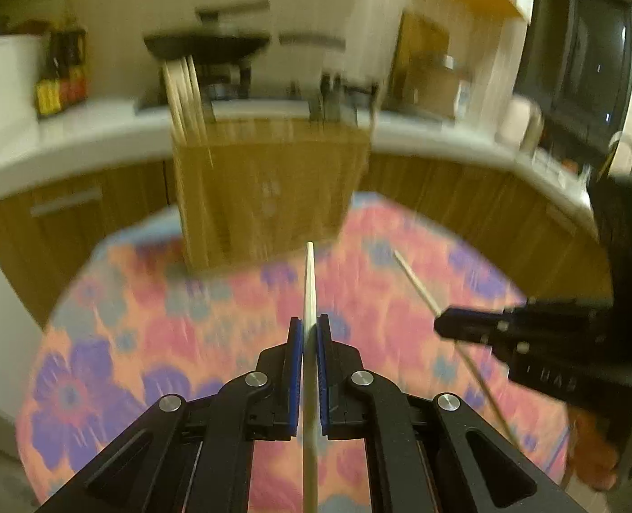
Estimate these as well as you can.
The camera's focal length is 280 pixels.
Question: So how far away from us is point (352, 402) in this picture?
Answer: Maybe 7.2 cm.

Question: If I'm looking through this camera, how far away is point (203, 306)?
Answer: 23.2 cm or so.

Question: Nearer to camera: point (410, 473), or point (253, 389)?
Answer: It's point (410, 473).

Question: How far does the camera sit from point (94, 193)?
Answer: About 30.8 cm from the camera.

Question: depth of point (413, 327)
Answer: Point (413, 327) sits about 26.1 cm away.

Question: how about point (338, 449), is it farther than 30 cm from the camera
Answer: Nope.

